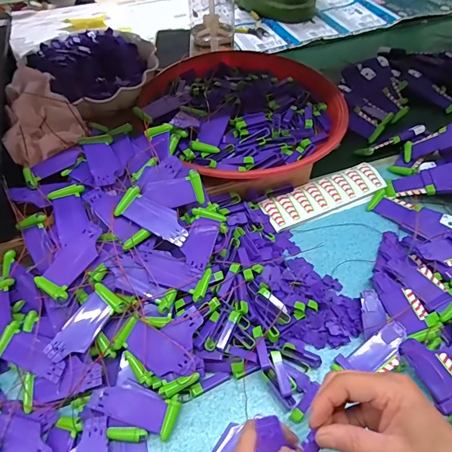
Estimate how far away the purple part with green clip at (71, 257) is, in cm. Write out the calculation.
Opposite edges: (100, 230), (45, 293)
Physical span ≈ 9.5 cm
Span in the image = sqrt((100 - 45)^2 + (293 - 230)^2) = 84 px
Focal length ≈ 360 px
Distance = focal length * physical span / span in the image = 360 * 9.5 / 84 = 40.7 cm
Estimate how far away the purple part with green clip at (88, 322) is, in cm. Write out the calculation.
Opposite edges: (112, 291), (56, 362)
Physical span ≈ 9.7 cm
Span in the image = sqrt((112 - 56)^2 + (362 - 291)^2) = 90 px
Distance = focal length * physical span / span in the image = 360 * 9.7 / 90 = 38.8 cm
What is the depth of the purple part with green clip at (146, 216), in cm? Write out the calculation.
Opposite edges: (119, 201), (188, 234)
Physical span ≈ 9.2 cm
Span in the image = sqrt((188 - 119)^2 + (234 - 201)^2) = 76 px
Distance = focal length * physical span / span in the image = 360 * 9.2 / 76 = 43.6 cm
